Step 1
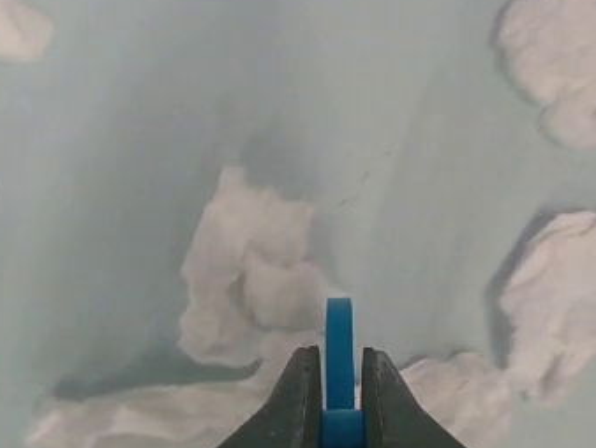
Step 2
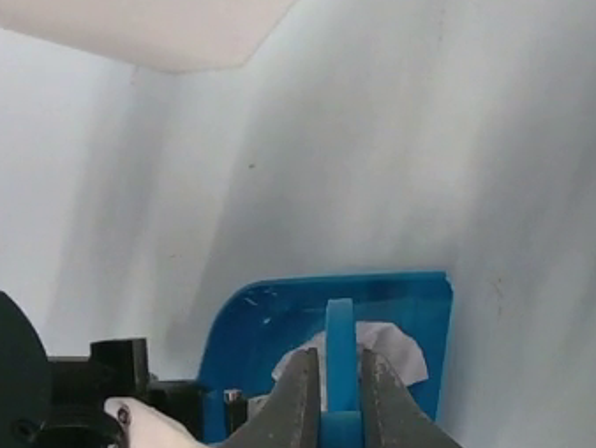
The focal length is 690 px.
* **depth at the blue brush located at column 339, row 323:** 14.0 cm.
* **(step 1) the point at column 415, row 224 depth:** 30.9 cm.
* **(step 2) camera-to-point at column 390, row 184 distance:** 29.6 cm.
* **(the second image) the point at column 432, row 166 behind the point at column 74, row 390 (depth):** 7.4 cm.
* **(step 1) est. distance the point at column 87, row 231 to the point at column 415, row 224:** 14.5 cm.
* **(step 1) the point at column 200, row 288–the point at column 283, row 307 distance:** 3.7 cm.
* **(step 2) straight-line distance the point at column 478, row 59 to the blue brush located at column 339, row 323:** 17.5 cm.
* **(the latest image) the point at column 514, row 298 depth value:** 25.2 cm.
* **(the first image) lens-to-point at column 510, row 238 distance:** 30.7 cm.
